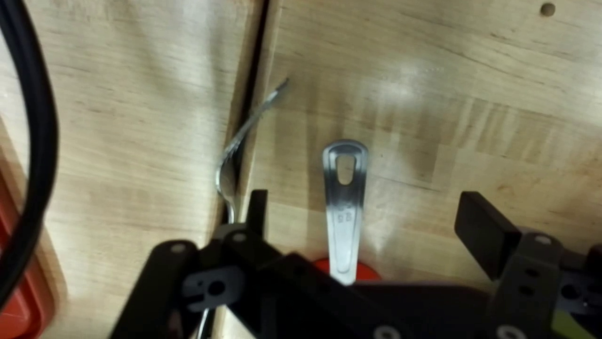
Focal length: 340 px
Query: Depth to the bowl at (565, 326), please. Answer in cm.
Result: 16.3 centimetres
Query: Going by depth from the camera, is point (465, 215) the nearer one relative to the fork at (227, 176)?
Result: Yes
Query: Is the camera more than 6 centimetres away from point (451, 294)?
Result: Yes
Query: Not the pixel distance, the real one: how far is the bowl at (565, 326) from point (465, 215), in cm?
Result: 7.5 centimetres
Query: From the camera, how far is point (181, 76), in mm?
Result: 164 millimetres
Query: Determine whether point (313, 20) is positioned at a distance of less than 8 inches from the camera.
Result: Yes
